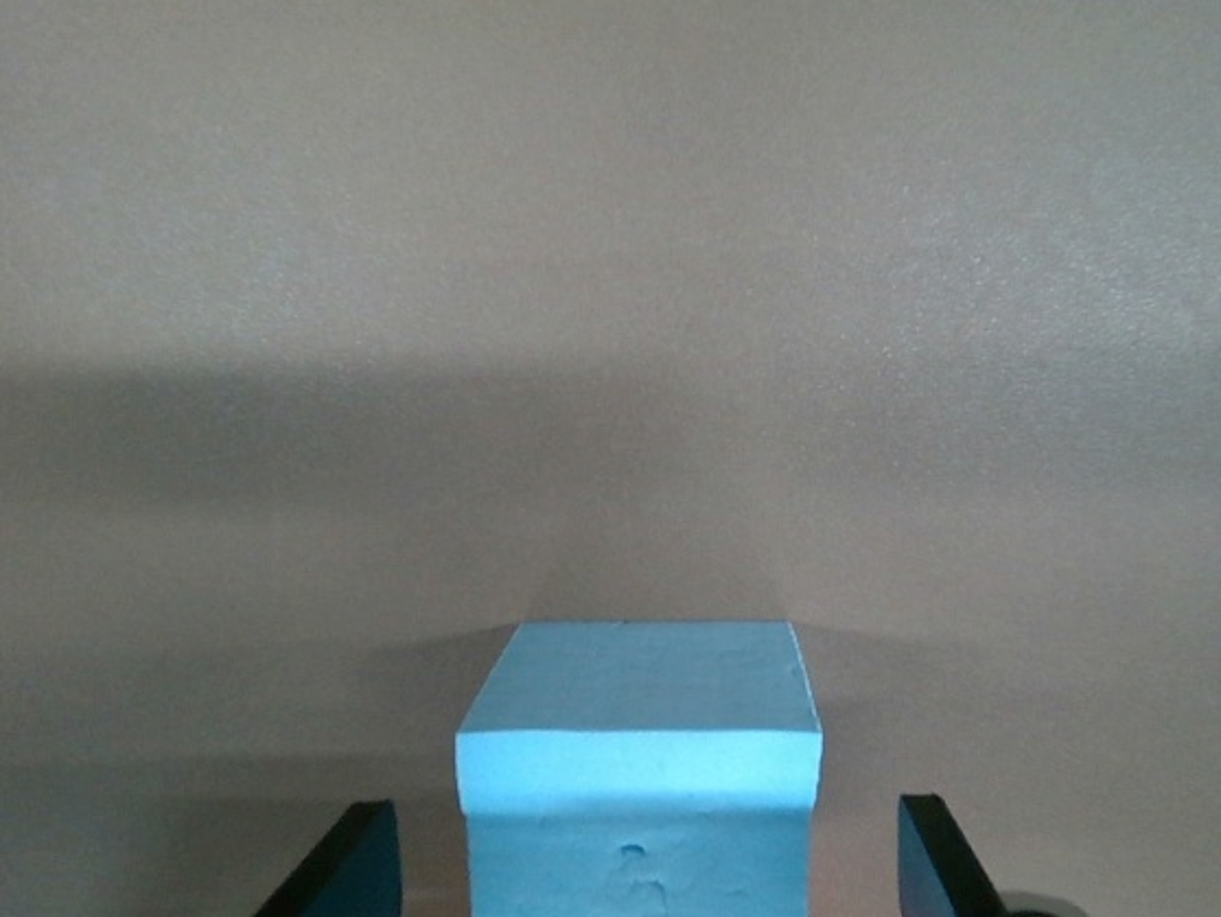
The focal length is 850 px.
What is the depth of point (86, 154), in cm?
17.4
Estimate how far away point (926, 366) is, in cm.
18.4
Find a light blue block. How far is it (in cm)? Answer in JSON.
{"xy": [640, 758], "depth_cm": 13.2}
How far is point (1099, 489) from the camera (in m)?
0.189
